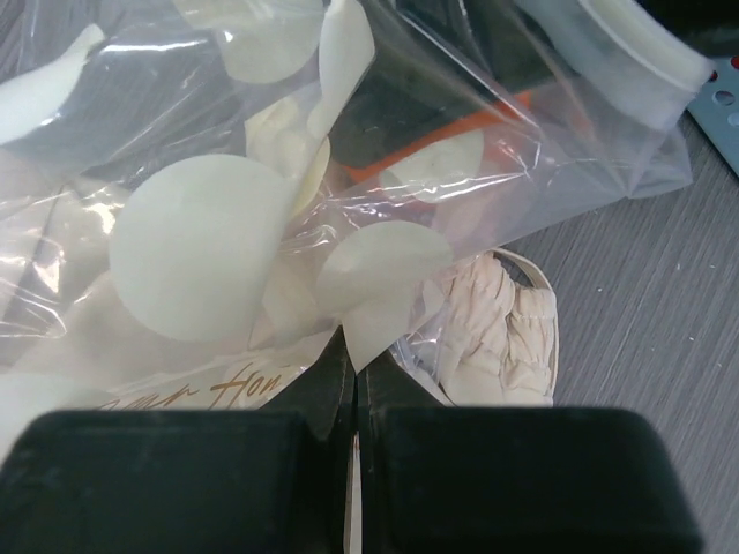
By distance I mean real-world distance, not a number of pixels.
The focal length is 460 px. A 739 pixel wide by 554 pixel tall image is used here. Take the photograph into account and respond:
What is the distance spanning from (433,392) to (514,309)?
54 millimetres

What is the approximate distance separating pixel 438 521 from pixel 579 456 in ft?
0.037

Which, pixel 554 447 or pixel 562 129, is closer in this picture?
pixel 554 447

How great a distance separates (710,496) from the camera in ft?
0.870

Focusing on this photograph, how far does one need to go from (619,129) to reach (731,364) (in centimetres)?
15.3

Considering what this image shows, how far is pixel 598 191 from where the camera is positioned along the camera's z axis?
0.238 metres

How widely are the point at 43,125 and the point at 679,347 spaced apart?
0.326m

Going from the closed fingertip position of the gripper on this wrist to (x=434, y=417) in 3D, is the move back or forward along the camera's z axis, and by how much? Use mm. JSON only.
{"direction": "back", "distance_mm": 115}

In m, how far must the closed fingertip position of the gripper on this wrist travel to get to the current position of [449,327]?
0.043

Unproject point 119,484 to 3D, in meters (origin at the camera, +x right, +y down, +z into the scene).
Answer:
(-0.017, 0.014, 0.032)

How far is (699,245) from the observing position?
0.829 ft

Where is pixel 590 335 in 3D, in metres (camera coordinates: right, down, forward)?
(0.119, 0.028, 0.237)

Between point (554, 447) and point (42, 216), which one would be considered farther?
point (42, 216)

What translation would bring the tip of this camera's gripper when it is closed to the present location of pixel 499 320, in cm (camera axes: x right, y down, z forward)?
(5.7, -0.2, 3.4)

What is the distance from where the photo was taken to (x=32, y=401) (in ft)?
0.520

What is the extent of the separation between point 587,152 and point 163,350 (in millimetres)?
225

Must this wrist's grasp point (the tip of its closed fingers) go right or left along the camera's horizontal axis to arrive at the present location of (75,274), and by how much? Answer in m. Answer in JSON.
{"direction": "left", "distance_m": 0.105}

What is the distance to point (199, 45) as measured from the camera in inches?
7.19

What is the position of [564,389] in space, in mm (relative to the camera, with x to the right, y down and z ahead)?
(104, 56, 234)

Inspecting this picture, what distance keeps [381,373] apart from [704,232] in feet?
0.811

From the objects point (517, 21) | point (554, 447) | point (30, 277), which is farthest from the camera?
point (517, 21)

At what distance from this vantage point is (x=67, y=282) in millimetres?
167

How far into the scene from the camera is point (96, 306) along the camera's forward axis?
6.55 inches

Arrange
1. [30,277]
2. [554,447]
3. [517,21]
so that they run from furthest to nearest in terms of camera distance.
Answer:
[517,21], [30,277], [554,447]

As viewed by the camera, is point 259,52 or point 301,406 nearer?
point 301,406

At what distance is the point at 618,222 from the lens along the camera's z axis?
0.780 feet

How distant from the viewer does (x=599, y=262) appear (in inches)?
9.29
